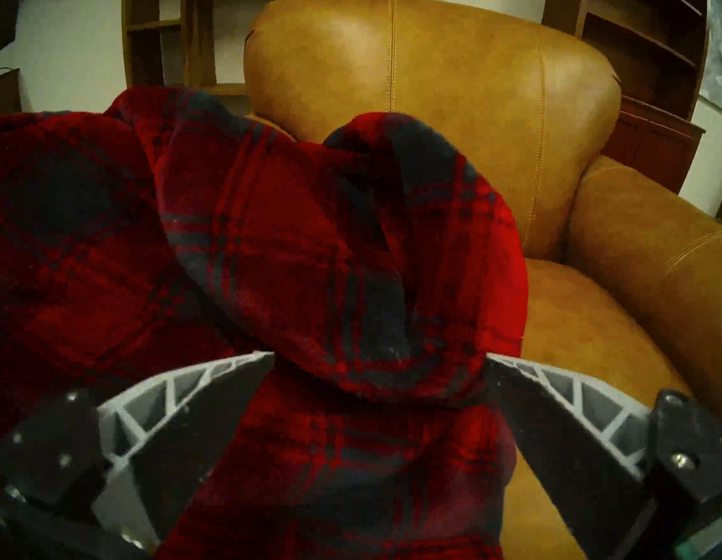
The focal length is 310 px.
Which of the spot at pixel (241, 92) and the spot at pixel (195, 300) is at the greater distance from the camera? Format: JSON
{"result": "spot at pixel (241, 92)"}
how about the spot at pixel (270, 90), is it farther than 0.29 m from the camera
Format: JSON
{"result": true}
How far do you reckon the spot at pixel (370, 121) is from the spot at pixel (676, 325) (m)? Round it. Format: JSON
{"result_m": 0.50}
